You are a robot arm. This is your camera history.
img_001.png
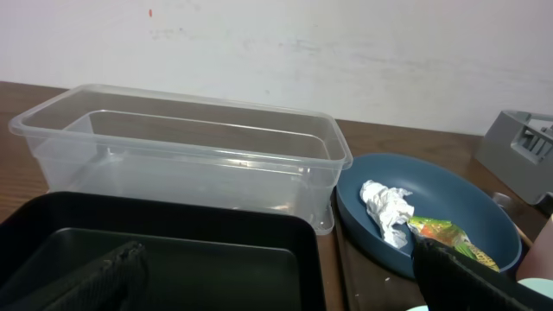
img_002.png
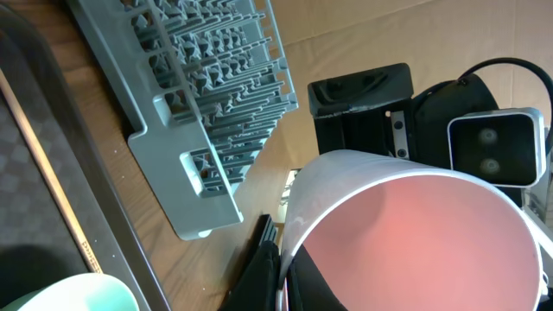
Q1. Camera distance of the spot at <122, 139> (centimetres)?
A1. 32.7

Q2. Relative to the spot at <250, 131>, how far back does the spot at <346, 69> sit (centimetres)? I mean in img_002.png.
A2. 25.1

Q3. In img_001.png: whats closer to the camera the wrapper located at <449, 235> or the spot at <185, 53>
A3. wrapper located at <449, 235>

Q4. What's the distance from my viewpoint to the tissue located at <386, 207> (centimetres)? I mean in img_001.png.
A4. 33.4

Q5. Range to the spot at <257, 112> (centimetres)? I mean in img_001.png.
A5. 38.0

